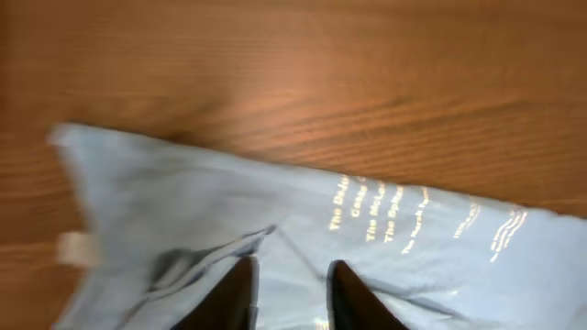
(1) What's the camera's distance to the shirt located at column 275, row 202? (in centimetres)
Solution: Approximately 28.8 centimeters
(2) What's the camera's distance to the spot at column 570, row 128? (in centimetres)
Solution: Approximately 36.1 centimeters
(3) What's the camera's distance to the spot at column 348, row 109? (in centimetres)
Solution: Approximately 29.8 centimeters
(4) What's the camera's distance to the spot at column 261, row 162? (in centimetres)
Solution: Approximately 28.6 centimeters
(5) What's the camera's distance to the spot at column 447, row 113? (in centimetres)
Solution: Approximately 32.2 centimeters
